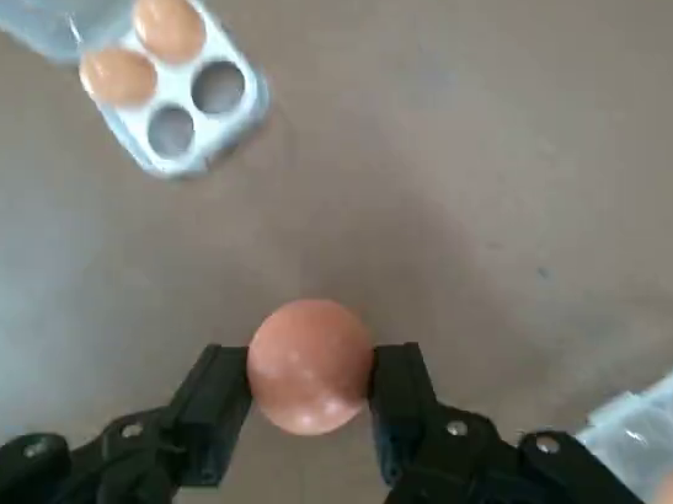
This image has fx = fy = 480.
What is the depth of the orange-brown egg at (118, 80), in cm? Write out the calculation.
True size ≈ 3.9 cm
Opposite edges: (118, 48), (118, 106)
Apparent size = 106 − 48 = 58 px
Distance from the camera = focal length × true size ÷ apparent size = 480 × 3.9 ÷ 58 = 32.3 cm
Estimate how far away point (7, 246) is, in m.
0.396
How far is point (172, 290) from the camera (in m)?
0.370
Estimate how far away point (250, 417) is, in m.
0.366
